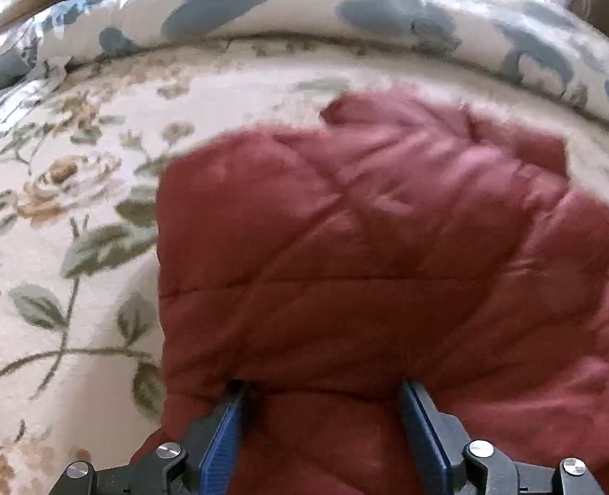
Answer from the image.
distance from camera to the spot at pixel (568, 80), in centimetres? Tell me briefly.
Looking through the camera, the spot at pixel (568, 80) is about 56.0 centimetres away.
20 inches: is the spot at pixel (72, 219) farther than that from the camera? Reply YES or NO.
NO
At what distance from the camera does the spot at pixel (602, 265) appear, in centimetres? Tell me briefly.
The z-distance from the camera to the spot at pixel (602, 265) is 12.7 centimetres.
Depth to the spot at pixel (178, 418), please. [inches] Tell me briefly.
Looking through the camera, the spot at pixel (178, 418) is about 4.6 inches away.
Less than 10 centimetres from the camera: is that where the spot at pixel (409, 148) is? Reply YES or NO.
NO
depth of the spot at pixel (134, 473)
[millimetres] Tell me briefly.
The spot at pixel (134, 473) lies at roughly 61 millimetres from the camera.
